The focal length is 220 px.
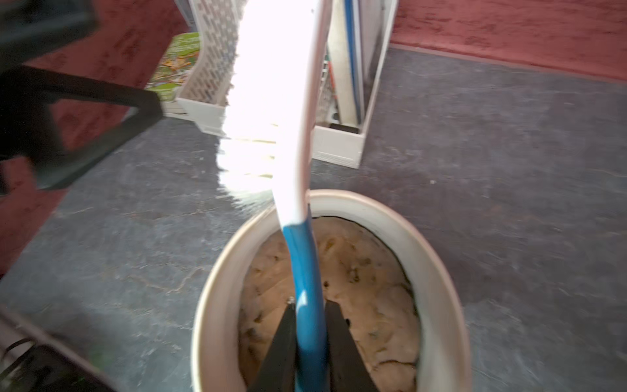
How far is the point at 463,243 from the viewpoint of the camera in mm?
331

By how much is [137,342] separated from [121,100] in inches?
13.97

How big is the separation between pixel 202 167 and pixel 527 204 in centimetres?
55.6

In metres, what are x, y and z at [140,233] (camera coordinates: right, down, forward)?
(-0.301, 0.066, 0.390)

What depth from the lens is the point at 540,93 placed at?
40.4 centimetres

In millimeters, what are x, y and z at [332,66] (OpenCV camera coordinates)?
(33, -171, 317)

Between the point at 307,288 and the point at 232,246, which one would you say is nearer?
the point at 307,288

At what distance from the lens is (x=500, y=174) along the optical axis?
362mm

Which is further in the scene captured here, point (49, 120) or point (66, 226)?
point (66, 226)

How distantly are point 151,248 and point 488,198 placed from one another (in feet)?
1.852

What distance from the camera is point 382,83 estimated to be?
452mm

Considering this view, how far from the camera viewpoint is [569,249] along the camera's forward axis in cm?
31.3

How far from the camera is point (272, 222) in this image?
0.717ft

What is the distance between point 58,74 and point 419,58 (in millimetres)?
543

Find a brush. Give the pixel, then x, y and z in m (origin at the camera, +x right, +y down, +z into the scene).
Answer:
[305,265], at (-0.001, 0.021, 0.070)

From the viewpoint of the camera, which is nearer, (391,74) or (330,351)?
(330,351)

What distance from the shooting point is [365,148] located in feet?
1.325

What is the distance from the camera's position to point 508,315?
294mm
